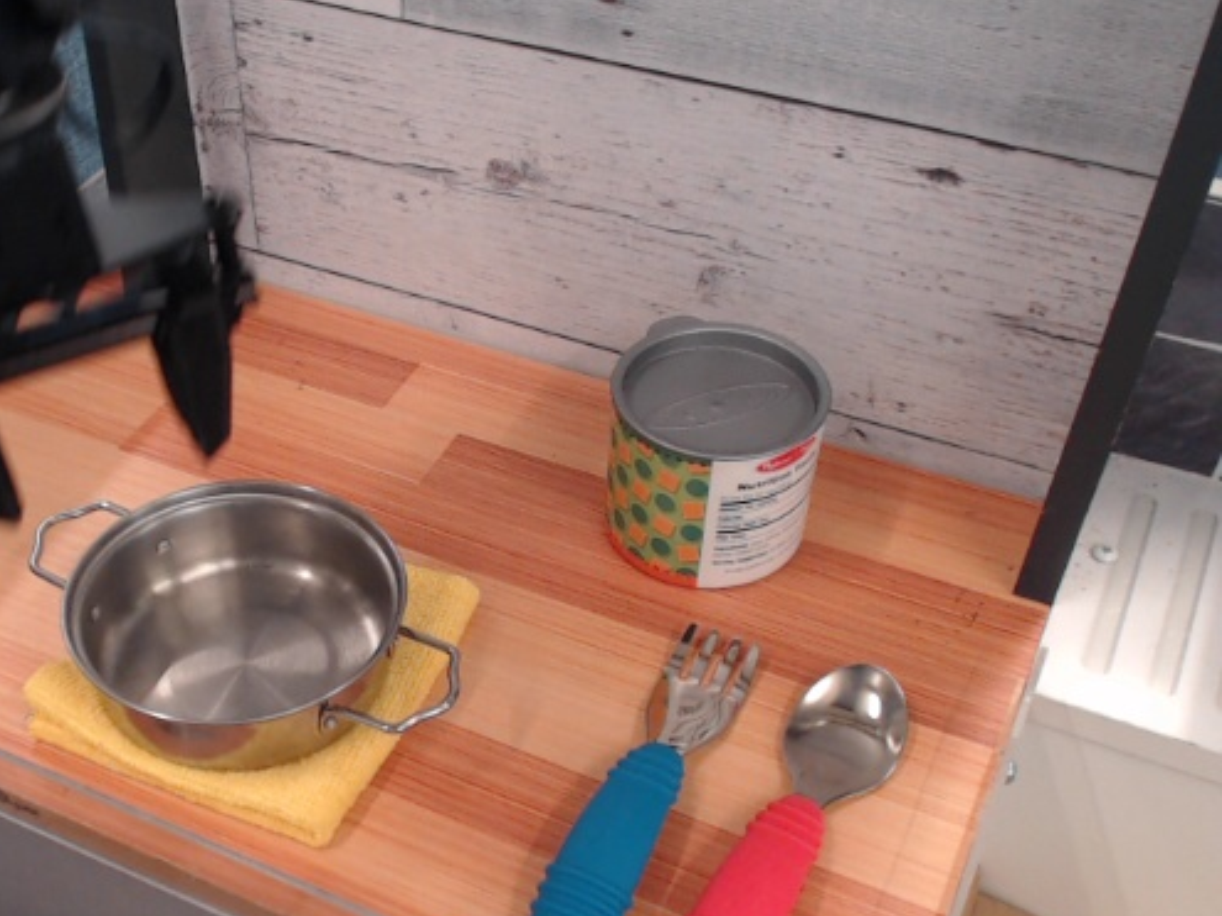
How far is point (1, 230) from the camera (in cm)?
33.8
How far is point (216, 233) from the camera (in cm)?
37.1
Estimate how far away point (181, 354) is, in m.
0.375
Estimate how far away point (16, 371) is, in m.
0.370
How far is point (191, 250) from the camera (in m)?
0.375
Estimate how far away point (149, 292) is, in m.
0.376
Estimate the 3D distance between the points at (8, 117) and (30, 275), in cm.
4.2
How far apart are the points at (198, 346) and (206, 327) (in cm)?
0.6
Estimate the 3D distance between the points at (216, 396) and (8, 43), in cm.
10.5
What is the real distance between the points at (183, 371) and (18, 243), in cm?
5.4
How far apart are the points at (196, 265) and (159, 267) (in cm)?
1.5
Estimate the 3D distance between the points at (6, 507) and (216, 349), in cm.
6.8
